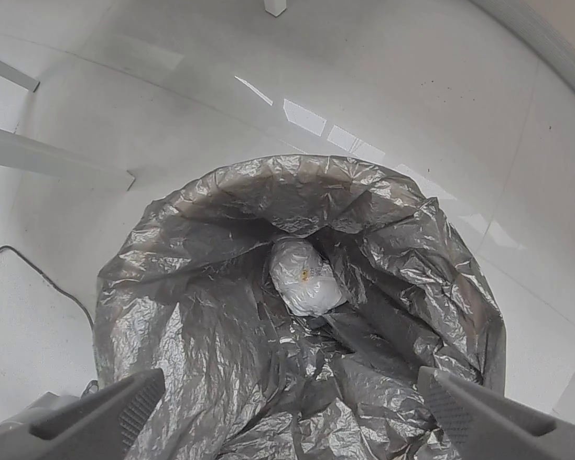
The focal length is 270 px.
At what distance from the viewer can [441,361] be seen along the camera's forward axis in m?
0.14

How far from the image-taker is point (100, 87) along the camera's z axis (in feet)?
1.25

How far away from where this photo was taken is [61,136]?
382mm

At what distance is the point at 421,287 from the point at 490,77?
1.589 feet

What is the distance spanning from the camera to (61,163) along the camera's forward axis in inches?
9.16

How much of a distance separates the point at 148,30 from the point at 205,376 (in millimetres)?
533

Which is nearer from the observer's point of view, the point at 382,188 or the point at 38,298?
the point at 382,188

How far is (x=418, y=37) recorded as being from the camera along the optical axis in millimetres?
381

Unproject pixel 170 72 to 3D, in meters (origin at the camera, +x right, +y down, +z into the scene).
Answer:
(-0.188, -0.256, 0.381)

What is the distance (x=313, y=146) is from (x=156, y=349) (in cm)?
33.7

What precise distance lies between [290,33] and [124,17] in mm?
314

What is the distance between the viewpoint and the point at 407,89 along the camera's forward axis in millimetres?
384

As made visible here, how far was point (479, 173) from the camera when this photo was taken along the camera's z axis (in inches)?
15.33

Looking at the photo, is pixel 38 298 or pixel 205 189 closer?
pixel 205 189

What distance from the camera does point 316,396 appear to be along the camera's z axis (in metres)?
0.17

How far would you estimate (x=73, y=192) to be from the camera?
0.39 m

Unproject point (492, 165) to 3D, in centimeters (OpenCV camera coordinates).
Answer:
(34.9, -11.1, 38.9)

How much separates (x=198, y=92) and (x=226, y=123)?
0.234 feet

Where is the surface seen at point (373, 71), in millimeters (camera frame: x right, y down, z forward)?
(136, -250, 383)

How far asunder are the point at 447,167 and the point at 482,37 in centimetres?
28.8

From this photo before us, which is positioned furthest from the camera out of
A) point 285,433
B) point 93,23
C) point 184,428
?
point 93,23

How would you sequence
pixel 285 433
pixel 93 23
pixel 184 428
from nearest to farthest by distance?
pixel 184 428 → pixel 285 433 → pixel 93 23

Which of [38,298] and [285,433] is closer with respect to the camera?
[285,433]
